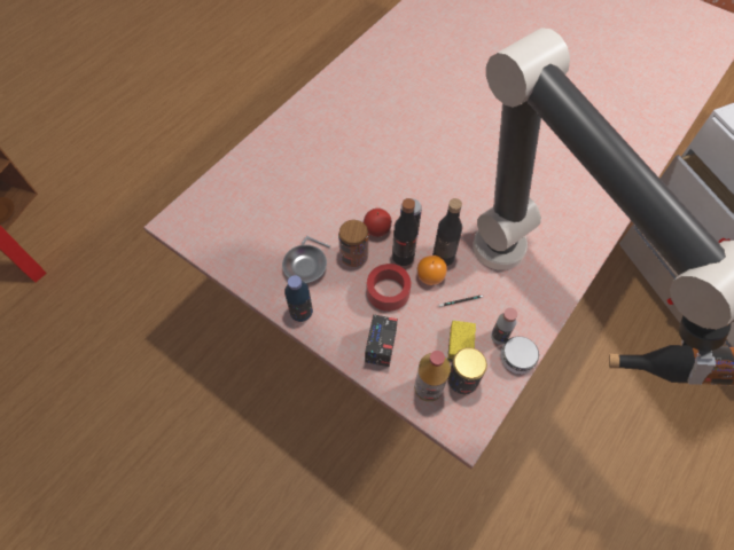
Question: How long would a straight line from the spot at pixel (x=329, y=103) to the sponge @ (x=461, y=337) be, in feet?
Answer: 2.9

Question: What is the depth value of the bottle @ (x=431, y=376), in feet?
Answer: 3.9

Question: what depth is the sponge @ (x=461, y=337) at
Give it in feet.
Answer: 4.4

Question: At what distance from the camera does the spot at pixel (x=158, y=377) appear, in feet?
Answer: 6.8

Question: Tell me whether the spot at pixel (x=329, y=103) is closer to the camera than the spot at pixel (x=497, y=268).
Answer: no

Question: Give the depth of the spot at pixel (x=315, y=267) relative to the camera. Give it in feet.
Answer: 4.9

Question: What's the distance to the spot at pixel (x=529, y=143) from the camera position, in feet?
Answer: 3.9

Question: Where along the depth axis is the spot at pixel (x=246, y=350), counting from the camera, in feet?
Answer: 6.9

